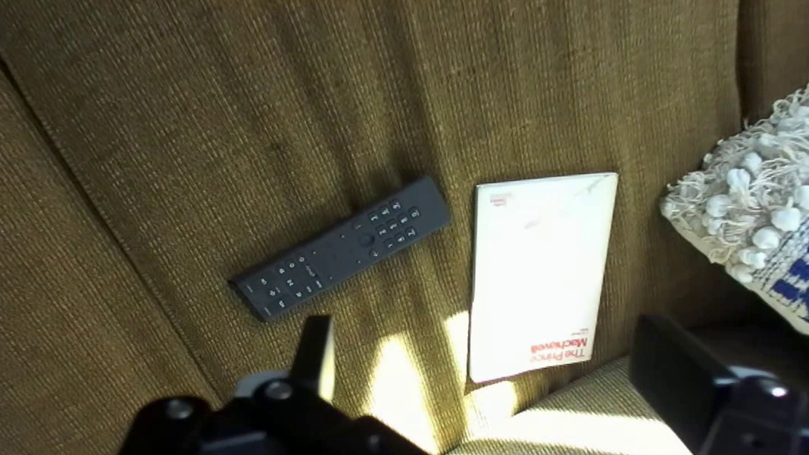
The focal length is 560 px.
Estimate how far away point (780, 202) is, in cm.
42.9
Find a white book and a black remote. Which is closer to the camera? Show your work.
White book: at (541, 281), depth ≈ 49.4 cm
Black remote: at (344, 250), depth ≈ 42.9 cm
Comparison: 42.9 < 49.4
Closer: black remote
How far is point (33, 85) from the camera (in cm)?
35.2
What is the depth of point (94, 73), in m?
0.356
